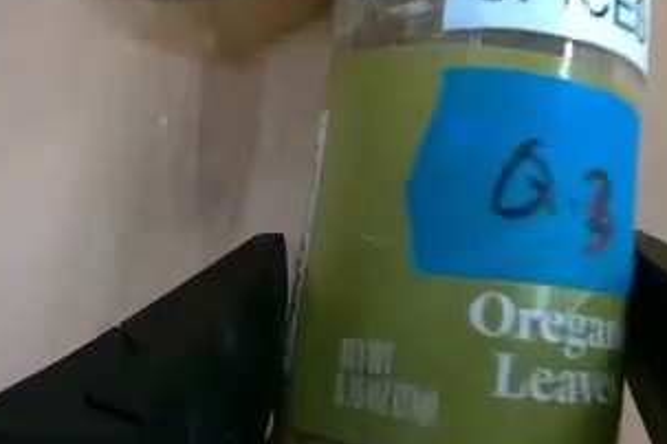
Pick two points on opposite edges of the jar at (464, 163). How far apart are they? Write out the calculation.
True span ≈ 3.8 cm
Edges: (324, 150), (635, 181)
Apparent span = √((635 - 324)² + (181 - 150)²) = 313 px
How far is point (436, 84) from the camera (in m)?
0.081
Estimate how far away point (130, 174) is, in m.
0.125
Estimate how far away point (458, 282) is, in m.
0.077
